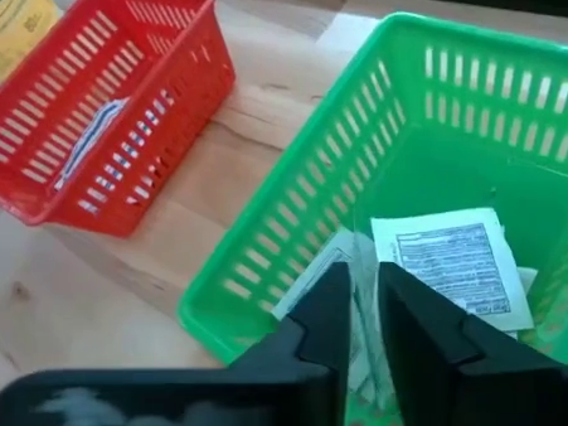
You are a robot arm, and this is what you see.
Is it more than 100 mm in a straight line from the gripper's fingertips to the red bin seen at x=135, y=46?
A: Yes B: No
A
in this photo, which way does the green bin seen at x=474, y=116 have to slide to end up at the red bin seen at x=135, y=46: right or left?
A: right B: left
B
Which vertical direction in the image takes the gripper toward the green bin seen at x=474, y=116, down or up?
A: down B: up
B
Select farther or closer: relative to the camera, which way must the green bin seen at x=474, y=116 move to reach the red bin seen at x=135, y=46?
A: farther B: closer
A
